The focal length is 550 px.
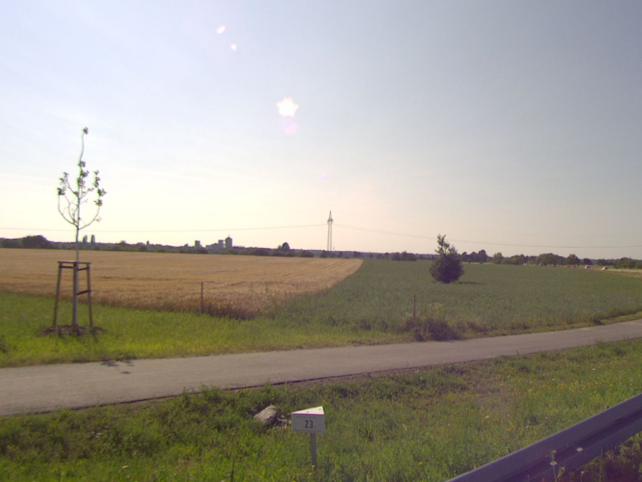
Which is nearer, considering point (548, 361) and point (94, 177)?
point (548, 361)

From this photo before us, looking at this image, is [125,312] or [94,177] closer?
[94,177]

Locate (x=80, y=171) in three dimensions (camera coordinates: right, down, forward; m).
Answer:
(-5.97, -1.65, 14.59)

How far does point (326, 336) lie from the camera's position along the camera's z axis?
1480 centimetres

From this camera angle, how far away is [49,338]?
13.6 metres

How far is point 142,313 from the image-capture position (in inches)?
764

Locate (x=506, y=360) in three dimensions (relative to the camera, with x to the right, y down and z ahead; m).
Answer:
(4.11, 2.53, 11.63)

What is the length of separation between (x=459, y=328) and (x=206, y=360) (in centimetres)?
991

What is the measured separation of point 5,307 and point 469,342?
16.3 m

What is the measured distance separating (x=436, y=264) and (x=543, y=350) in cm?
6266

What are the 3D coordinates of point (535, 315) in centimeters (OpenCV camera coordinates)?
(972, 321, 2366)

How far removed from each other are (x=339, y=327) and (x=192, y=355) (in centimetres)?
635

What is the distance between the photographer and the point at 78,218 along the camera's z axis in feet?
49.1

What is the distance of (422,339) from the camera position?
613 inches

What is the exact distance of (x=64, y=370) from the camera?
936cm

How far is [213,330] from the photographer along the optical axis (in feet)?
51.7

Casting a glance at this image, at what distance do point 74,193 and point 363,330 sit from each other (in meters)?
8.60

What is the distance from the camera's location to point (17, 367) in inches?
379

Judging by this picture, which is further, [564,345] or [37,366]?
[564,345]

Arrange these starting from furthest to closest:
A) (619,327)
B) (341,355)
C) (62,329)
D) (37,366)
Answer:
(619,327) → (62,329) → (341,355) → (37,366)

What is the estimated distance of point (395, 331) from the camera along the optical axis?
54.6ft

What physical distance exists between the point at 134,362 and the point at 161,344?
2014 mm

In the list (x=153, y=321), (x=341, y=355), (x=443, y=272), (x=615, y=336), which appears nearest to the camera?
(x=341, y=355)
